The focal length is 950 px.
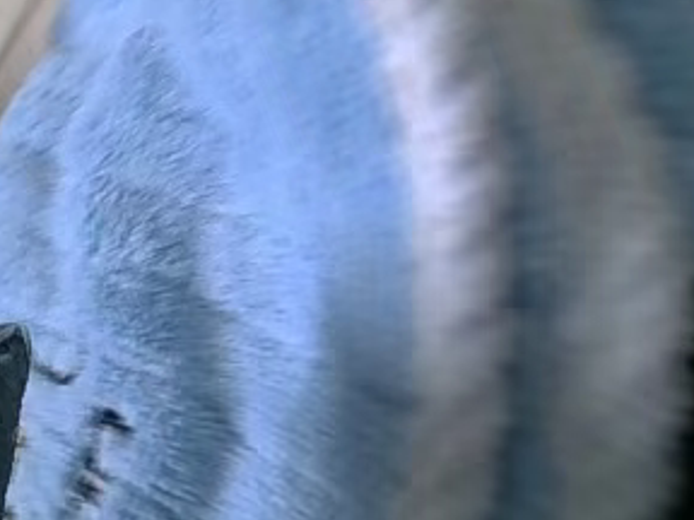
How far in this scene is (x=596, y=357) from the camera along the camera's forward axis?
77mm

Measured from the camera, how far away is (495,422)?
77 millimetres

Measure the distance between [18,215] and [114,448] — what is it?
50 mm

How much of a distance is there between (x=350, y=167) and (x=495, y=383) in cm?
2.3

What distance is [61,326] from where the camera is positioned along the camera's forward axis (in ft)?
0.430

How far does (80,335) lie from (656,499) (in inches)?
3.07

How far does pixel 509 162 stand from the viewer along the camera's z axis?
75 millimetres

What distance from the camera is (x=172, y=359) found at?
112mm

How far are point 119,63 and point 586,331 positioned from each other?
7.9cm

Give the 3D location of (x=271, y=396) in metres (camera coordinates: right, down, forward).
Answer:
(-0.008, 0.014, 0.096)

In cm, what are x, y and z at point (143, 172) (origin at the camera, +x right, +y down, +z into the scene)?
(-2.6, -1.1, 12.1)

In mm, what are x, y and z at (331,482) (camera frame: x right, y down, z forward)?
(-2, 20, 85)

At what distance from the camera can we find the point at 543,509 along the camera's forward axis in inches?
3.07

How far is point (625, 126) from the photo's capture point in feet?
0.261

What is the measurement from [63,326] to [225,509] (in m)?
0.044

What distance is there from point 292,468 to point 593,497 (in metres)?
0.028

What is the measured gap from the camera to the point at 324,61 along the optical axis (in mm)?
87

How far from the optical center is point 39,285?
0.138 metres
